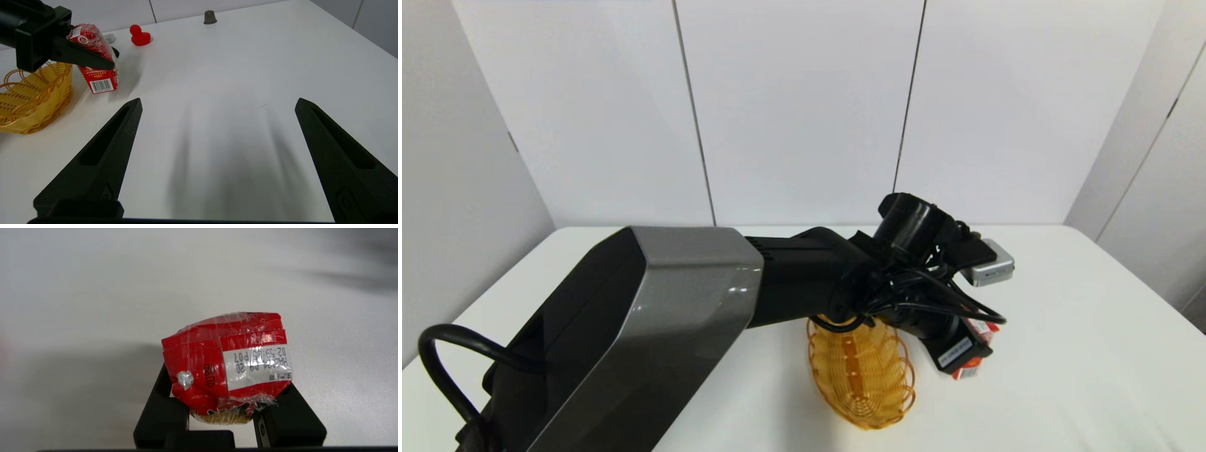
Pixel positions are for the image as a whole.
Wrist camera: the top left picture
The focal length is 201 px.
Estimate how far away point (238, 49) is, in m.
0.402
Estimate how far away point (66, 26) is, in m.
0.258
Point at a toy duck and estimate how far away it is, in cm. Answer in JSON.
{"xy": [139, 35], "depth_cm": 47.1}
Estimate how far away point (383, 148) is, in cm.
21.8
